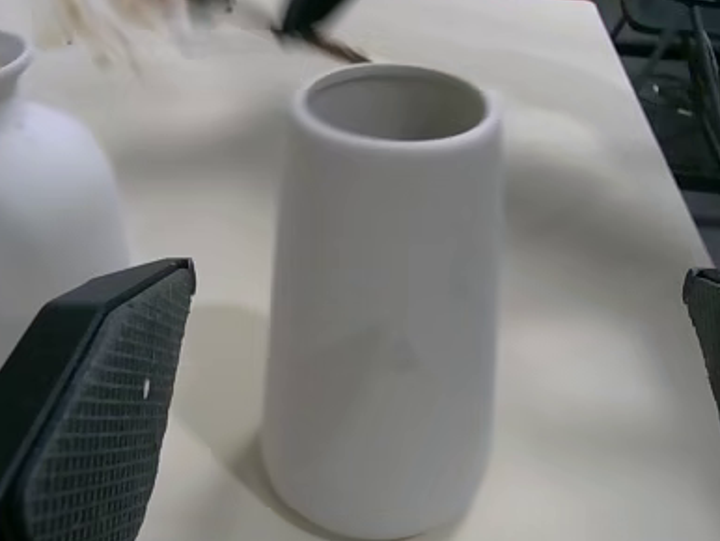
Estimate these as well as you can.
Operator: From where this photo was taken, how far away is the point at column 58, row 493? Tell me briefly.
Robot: Approximately 0.064 meters.
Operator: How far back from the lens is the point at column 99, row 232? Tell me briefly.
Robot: About 0.231 meters from the camera.
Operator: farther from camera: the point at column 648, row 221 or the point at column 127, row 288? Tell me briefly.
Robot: The point at column 648, row 221 is more distant.
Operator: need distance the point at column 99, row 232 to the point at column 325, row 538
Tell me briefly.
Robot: About 0.123 meters, straight-line.
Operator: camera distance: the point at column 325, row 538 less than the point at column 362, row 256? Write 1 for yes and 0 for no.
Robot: 0
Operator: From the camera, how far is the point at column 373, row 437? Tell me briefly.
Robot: Somewhere near 0.214 meters.
